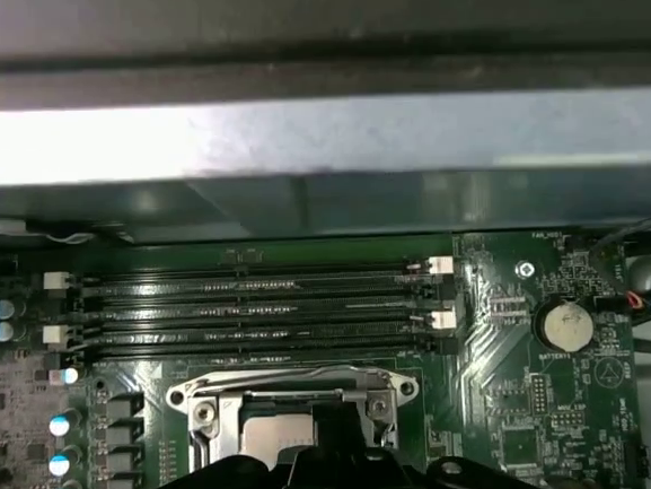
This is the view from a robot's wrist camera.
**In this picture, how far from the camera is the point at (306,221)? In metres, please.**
0.154

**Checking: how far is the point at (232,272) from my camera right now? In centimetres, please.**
18.4

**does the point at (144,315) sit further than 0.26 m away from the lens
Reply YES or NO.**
NO

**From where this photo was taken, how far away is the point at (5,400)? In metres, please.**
0.177

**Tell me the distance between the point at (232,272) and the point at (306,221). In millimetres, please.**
47

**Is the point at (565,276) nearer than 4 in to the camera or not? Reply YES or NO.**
NO

